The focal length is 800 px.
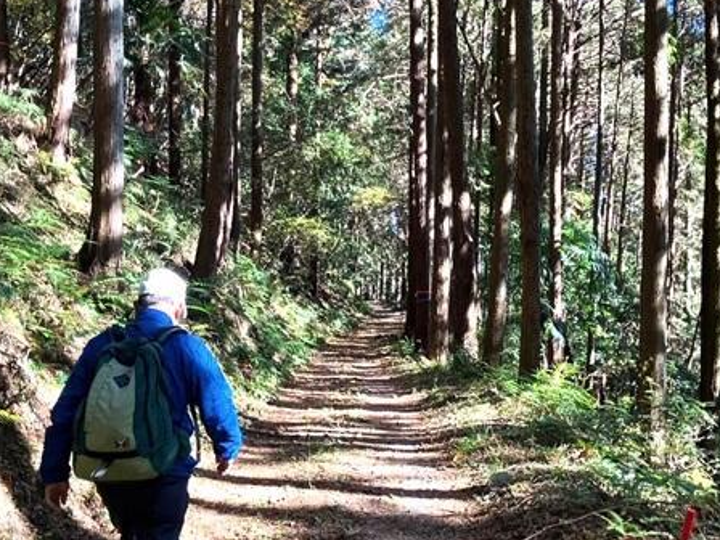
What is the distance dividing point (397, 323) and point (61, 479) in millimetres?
32748

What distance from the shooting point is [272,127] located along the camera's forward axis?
27129 millimetres

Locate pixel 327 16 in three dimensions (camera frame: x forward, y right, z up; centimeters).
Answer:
(2731, -110, 849)

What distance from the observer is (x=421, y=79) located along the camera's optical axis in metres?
18.6

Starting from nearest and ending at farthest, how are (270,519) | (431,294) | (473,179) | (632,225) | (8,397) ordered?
(8,397)
(270,519)
(431,294)
(473,179)
(632,225)

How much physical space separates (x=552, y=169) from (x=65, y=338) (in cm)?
1381

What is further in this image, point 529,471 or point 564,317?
point 564,317

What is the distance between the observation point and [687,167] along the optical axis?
104 ft

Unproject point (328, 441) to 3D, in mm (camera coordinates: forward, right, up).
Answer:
(9494, -370, -2037)

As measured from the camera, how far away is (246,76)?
91.4 feet

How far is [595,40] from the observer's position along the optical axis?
31698 mm

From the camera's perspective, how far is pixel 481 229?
26.3 m

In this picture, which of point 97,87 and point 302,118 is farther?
point 302,118

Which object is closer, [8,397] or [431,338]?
[8,397]

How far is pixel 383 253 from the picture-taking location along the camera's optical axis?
222 ft

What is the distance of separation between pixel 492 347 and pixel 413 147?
10.6 m

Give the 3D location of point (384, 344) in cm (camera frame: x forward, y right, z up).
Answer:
(2429, 76, -227)

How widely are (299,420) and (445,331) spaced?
608 cm

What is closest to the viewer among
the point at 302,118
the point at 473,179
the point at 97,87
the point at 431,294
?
the point at 97,87

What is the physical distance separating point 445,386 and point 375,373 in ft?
13.1

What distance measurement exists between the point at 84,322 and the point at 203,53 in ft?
45.4

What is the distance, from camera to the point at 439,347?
16395mm

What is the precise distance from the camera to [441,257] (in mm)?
16159
